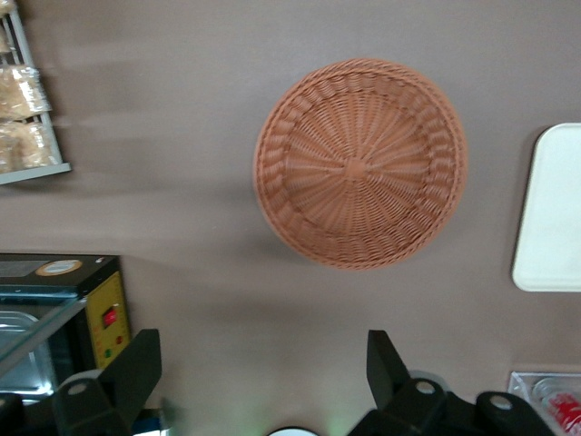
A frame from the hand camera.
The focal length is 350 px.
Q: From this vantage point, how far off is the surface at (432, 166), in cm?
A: 51 centimetres
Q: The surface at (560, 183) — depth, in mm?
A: 529 millimetres
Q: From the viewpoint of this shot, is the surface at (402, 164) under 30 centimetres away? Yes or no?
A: no
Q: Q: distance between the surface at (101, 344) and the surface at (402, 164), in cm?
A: 54 centimetres
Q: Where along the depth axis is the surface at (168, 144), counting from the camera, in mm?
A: 546 millimetres
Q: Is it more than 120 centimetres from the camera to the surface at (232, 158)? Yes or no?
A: no
